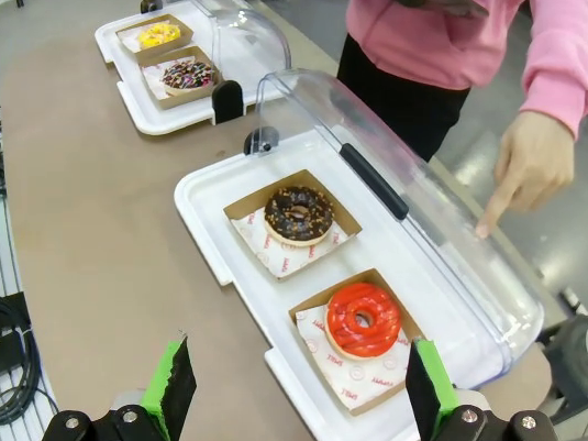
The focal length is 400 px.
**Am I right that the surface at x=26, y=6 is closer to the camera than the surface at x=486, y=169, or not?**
Nope.

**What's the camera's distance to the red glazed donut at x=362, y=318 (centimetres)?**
47.5

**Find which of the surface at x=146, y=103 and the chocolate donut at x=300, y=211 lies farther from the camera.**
surface at x=146, y=103

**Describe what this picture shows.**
Two trays with clear lids hold ring-shaped treats in small cardboard boxes on a brown table, while a person in a pink top stands beside them and green-and-black gripper fingers show at the bottom.

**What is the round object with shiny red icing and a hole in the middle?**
A donut

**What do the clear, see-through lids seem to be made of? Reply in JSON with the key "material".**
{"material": "plastic"}

